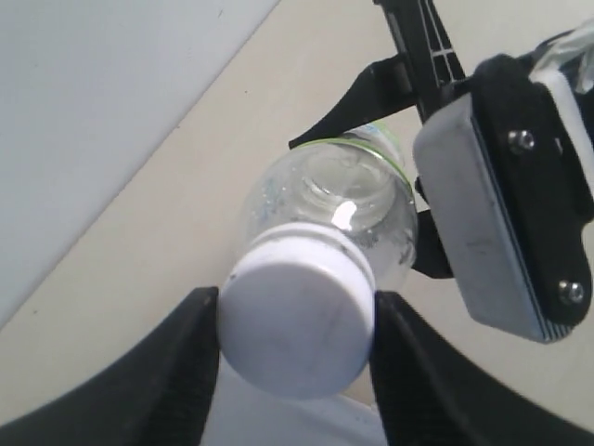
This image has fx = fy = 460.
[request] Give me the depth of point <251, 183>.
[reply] 352 mm
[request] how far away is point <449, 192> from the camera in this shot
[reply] 134 mm
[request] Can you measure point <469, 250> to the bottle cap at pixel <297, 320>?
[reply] 62 mm
